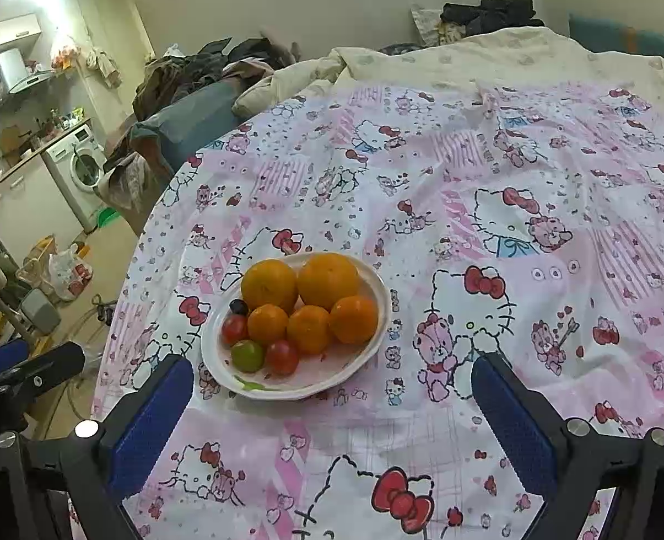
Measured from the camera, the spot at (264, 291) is fourteen inches away.
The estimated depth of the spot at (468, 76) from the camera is thirty-four inches.
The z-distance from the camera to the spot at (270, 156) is twenty-five inches.
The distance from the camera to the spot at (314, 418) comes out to eleven inches.
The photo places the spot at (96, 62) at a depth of seventy-eight inches.
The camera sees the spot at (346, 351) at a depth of twelve inches.
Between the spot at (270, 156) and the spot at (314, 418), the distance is twenty inches.
